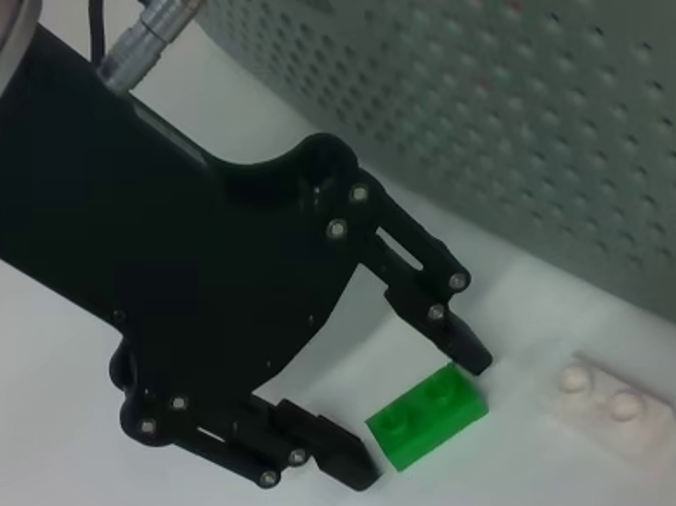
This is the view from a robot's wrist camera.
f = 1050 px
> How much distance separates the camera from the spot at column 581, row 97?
roughly 21.6 cm
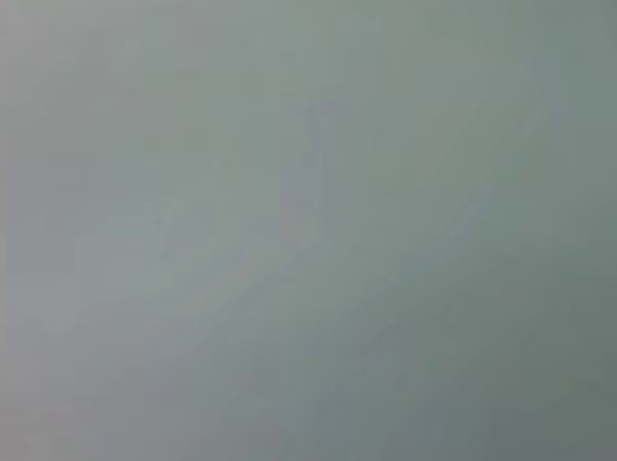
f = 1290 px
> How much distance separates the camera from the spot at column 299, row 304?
roughly 21.5 cm
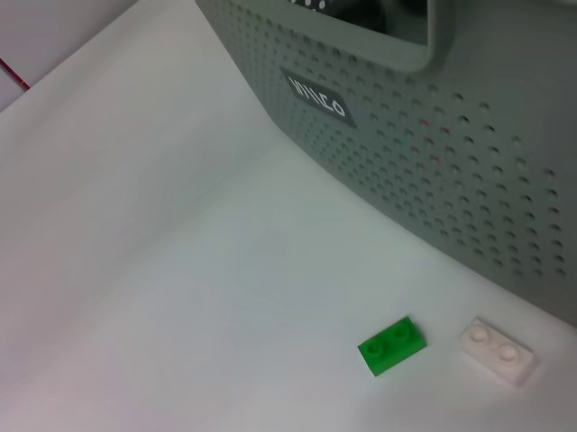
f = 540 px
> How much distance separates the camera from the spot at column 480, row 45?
roughly 14.6 cm
